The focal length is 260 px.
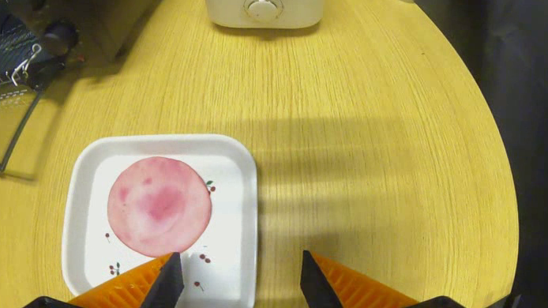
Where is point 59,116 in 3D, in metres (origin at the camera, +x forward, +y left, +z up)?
(0.220, 0.245, 0.053)

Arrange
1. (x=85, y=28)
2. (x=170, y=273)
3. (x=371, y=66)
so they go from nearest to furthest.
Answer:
(x=170, y=273) → (x=85, y=28) → (x=371, y=66)

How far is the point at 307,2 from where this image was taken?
21.4cm

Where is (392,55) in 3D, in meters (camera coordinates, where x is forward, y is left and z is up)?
(0.248, -0.134, 0.124)

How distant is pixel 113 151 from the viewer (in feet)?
0.627

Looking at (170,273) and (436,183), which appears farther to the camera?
(436,183)

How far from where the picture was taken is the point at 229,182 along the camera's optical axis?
189mm

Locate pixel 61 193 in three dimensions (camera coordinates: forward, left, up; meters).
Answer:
(0.184, 0.201, -0.042)

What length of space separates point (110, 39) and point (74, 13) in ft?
0.207

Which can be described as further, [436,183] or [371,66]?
[371,66]

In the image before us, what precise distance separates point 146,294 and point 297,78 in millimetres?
223

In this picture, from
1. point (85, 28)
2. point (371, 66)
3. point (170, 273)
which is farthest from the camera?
point (371, 66)

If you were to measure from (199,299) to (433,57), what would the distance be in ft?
1.215

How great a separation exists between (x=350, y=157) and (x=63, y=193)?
0.263 m

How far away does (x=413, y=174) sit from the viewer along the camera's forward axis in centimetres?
19.4

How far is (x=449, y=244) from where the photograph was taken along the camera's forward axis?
169mm

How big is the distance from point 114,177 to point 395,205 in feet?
0.754

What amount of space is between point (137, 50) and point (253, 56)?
5.73 inches

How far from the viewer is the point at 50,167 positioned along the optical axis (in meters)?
0.195

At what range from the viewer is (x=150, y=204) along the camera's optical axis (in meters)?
0.176

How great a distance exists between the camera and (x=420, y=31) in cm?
27.3

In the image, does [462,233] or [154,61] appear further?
[154,61]

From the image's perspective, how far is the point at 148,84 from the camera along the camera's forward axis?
0.232m
